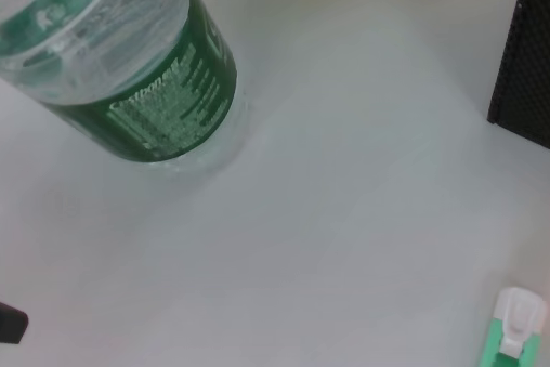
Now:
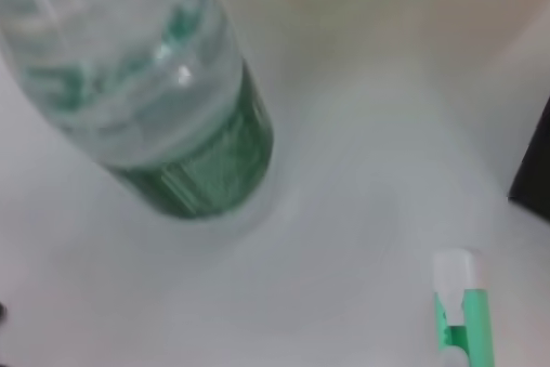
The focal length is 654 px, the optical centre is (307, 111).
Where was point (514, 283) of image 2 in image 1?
[496, 205]
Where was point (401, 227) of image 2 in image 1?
[376, 158]
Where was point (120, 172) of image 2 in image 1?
[61, 110]
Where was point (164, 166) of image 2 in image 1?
[108, 101]
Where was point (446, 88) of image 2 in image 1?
[418, 11]
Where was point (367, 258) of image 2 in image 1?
[343, 191]
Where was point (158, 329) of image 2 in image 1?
[130, 279]
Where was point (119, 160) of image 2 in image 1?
[58, 97]
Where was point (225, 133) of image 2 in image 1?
[175, 62]
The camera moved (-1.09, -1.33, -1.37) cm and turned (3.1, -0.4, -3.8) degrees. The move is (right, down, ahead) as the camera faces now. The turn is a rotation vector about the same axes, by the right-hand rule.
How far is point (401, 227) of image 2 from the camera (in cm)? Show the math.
In image 1: (376, 158)
Lens distortion: small
Without the rotation = (376, 158) rotated by (-3.1, 0.4, 3.8) degrees = (377, 198)
Disparity in y = 198 − 227 = -29 px
Pixels from centre = 198 − 111 = 87 px
Depth = (focal length × move down − pixels from centre × move ahead) / disparity = (654 × (-1.33) − 87 × (-1.37)) / (-29) = (-869.82 − (-119.19)) / (-29) = -750.63 / (-29) = 25.9 cm
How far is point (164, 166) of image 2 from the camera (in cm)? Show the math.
In image 1: (108, 101)
Lens distortion: small
Without the rotation = (108, 101) rotated by (-3.1, 0.4, 3.8) degrees = (113, 123)
Disparity in x = 113 − 164 = -51 px
Pixels from centre = 113 − 307 = -194 px
Depth = (focal length × move right − pixels from centre × move ahead) / disparity = (654 × (-1.09) − (-194) × (-1.37)) / (-51) = (-712.86 − 265.78) / (-51) = -978.64 / (-51) = 19.2 cm
